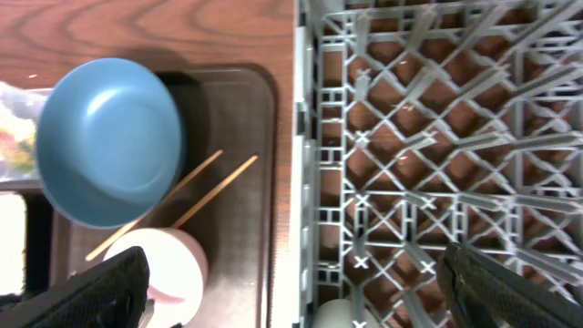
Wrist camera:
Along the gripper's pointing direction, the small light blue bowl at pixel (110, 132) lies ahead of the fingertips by 30.5 cm.
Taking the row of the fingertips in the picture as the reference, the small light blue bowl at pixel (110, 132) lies above it.
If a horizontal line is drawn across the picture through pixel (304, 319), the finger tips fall above it.
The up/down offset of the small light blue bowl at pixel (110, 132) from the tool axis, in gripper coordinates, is 5.7 cm down.
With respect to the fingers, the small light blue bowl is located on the left.
